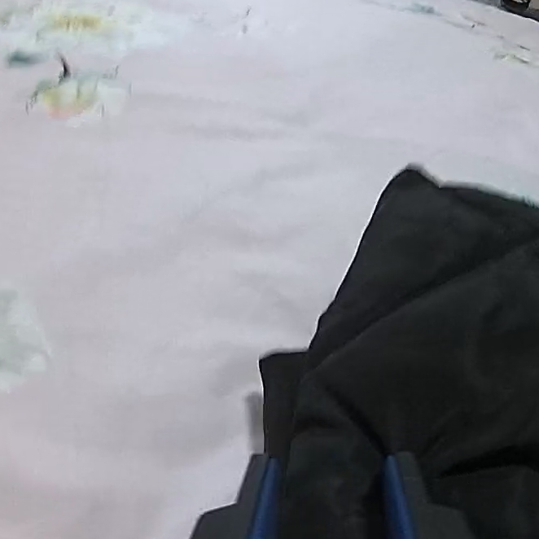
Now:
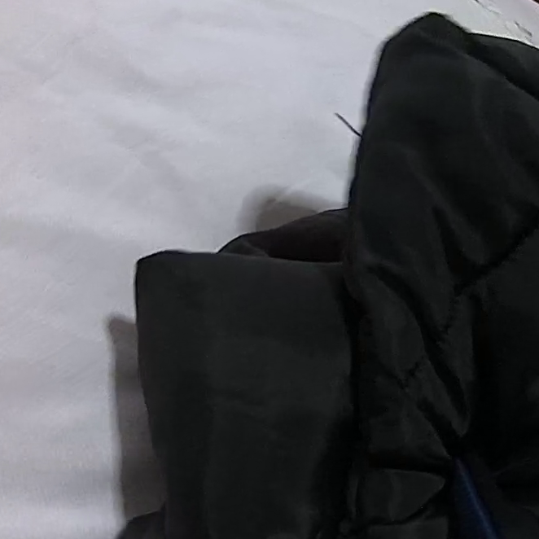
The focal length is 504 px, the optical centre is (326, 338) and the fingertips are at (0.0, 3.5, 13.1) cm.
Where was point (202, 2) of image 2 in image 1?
[280, 156]
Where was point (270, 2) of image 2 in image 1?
[332, 138]
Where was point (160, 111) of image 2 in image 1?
[268, 257]
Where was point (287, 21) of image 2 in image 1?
[346, 156]
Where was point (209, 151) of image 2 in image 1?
[305, 280]
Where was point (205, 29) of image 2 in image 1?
[288, 182]
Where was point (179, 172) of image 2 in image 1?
[287, 297]
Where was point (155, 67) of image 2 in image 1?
[258, 225]
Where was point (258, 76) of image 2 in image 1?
[332, 213]
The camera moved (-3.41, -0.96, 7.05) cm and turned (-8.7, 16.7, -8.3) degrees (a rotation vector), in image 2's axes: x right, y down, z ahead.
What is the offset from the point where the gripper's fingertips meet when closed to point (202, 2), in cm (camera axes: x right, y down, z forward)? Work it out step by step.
In image 1: (280, 156)
Lens distortion: too large to triangulate
Depth ≈ 19.3 cm
Right of the camera ≈ -5.8 cm
Down from the camera ≈ -15.8 cm
From the fingertips = (right, down, depth) - fingertips = (-5.8, -15.8, 19.3) - (0.0, 3.5, 13.1) = (-5.8, -19.3, 6.2) cm
Would closing now pinch that exact spot? no
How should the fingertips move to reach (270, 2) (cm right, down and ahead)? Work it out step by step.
In image 1: (332, 138)
Lens distortion: too large to triangulate
Depth ≈ 22.7 cm
Right of the camera ≈ -3.0 cm
Down from the camera ≈ -18.2 cm
From the fingertips = (right, down, depth) - fingertips = (-3.0, -18.2, 22.7) - (0.0, 3.5, 13.1) = (-3.0, -21.7, 9.6) cm
Would closing now pinch that exact spot? no
